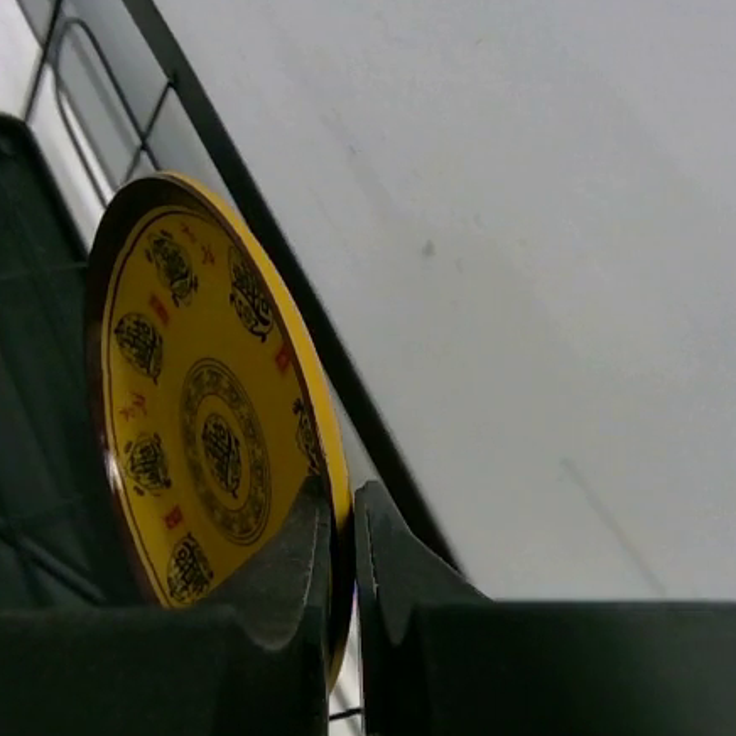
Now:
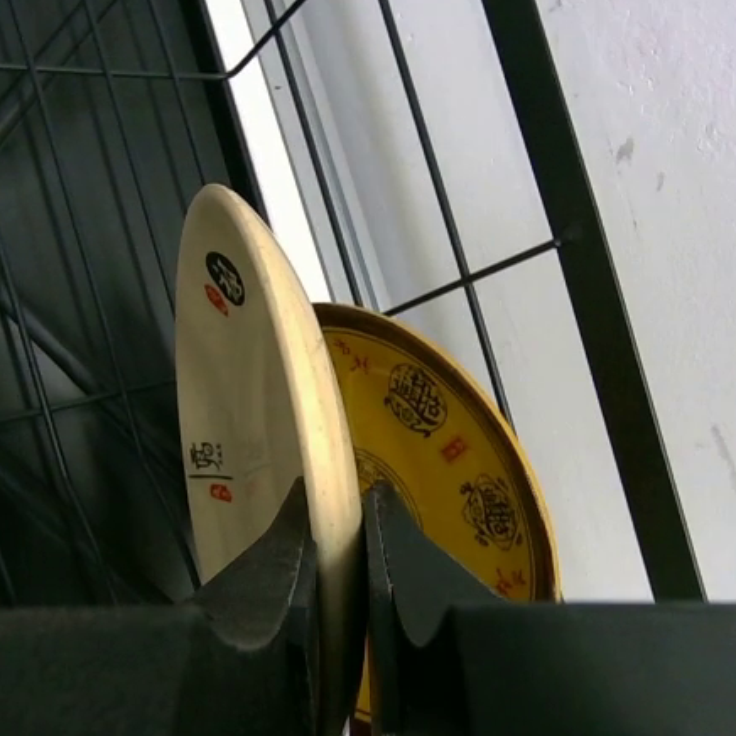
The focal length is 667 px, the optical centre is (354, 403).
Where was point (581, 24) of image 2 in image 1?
[365, 168]
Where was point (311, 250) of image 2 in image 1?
hidden
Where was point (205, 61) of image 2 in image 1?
[77, 260]
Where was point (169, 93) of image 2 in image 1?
[51, 289]
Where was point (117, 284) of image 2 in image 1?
[16, 442]
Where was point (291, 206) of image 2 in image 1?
hidden
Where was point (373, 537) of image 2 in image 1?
on the gripper
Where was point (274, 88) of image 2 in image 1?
hidden
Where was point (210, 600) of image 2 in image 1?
on the gripper
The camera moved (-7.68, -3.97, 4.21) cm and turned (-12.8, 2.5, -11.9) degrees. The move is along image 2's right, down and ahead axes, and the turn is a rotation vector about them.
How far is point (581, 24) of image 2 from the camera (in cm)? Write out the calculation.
In image 1: (365, 168)
Lens distortion: small
With the camera's turn undone = (365, 168) rotated by (12.8, -2.5, 11.9) degrees = (406, -10)
Parallax in x = 406 - 581 = -175 px
Pixels from centre = 406 - 354 = 52 px
Depth = (focal length · move right - pixels from centre · move ahead) / parallax = (667 · (-7.68) - 52 · 4.21) / (-175) = (-5122.56 - 218.92) / (-175) = -5341.48 / (-175) = 30.5 cm
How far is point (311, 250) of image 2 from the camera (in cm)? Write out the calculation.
In image 1: hidden, so can't triangulate
Depth by eye ≈ 33.0 cm
